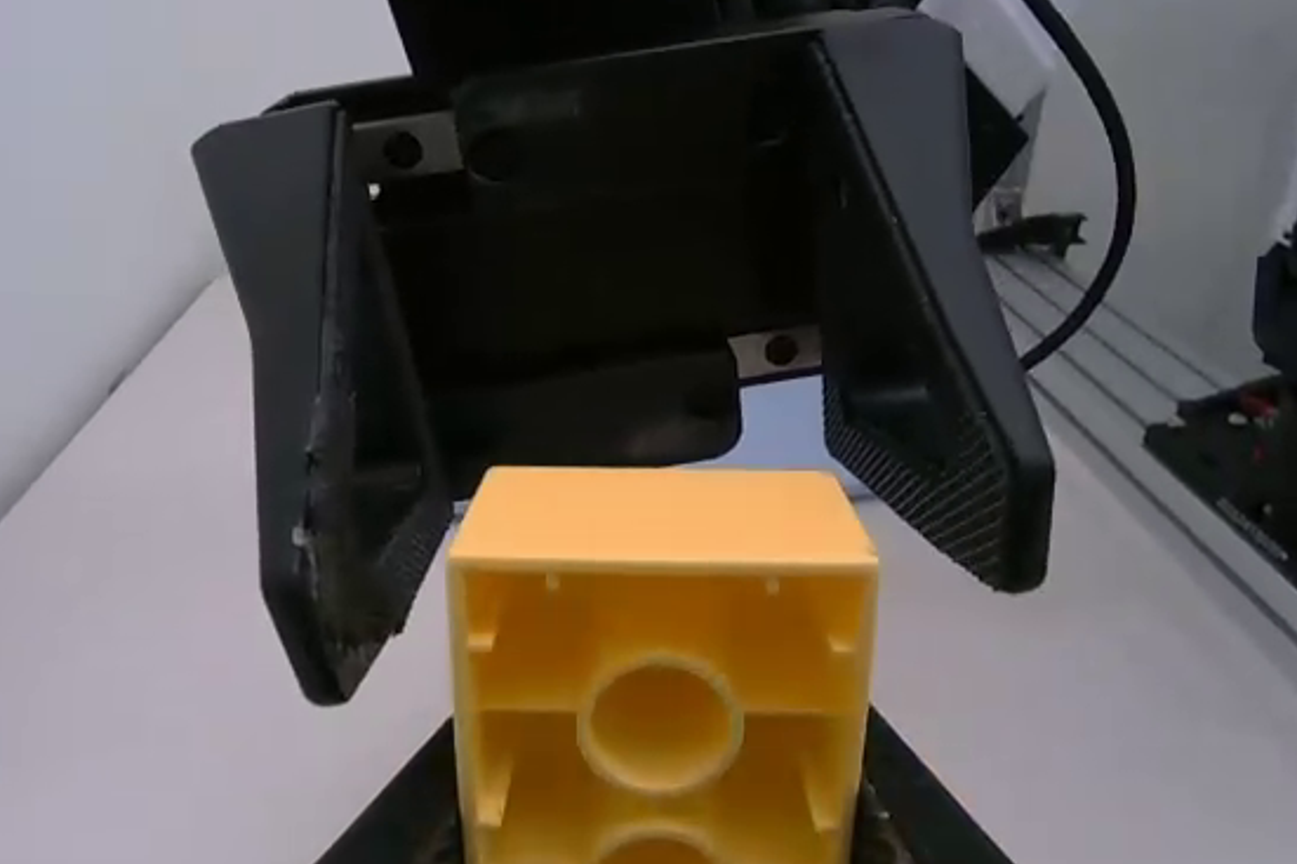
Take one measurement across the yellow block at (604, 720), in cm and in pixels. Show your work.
Real size ~ 3.3 cm
Endpoints: (455, 720), (867, 720)
Size in the image = 867 - 455 = 412 px
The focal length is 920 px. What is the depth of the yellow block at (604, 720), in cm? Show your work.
Depth = focal length * real size / size in the image = 920 * 3.3 / 412 = 7.4 cm
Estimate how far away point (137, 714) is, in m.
0.408
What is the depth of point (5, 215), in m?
0.590
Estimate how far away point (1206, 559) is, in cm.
49.9
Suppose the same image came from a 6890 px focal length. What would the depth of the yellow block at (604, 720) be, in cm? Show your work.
Depth = focal length * real size / size in the image = 6890 * 3.3 / 412 = 55.2 cm
